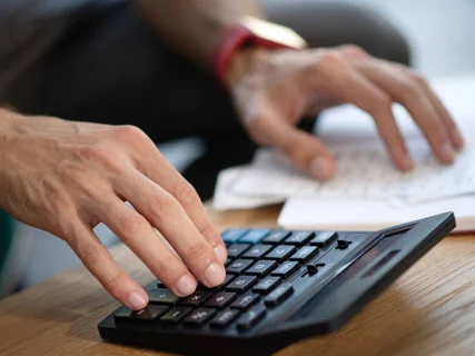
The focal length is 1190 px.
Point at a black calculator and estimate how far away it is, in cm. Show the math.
Location: (275, 289)
Opposite edges: (101, 336), (452, 229)
Size in the image = √((452 - 101)² + (336 - 229)²) = 367 px
Real size ≈ 20.1 cm
Distance from the camera = focal length × real size / size in the image = 1190 × 20.1 / 367 = 65.2 cm
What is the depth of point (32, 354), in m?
0.698
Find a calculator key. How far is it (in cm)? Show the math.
Location: (141, 314)
Opposite edges: (115, 316), (167, 309)
Size in the image = √((167 - 115)² + (316 - 309)²) = 52 px
Real size ≈ 3.0 cm
Distance from the camera = focal length × real size / size in the image = 1190 × 3.0 / 52 = 68.7 cm
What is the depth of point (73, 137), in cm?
76.6
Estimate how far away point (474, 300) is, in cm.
66.4
